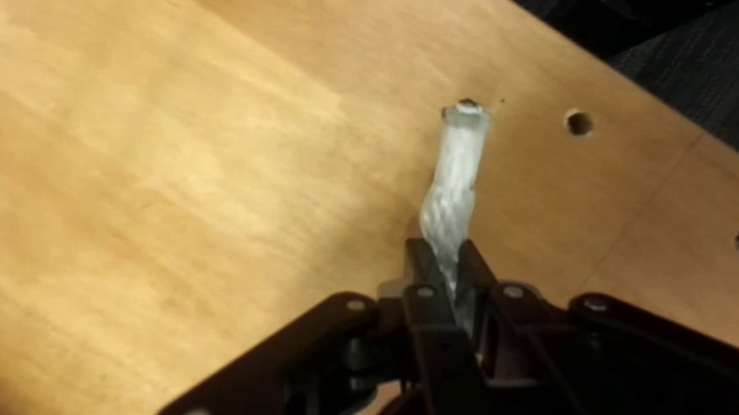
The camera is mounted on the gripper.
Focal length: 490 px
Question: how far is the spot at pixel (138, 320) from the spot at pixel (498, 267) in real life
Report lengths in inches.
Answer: 6.3 in

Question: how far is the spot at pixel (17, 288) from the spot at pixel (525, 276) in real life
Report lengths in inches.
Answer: 8.9 in

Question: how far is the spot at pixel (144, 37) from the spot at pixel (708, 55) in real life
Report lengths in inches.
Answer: 39.4 in

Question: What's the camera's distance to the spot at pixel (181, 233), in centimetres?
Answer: 21.1 cm

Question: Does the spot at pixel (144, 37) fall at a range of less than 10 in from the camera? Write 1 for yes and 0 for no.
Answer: 1

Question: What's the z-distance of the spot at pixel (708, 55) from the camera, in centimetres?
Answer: 89.9 cm

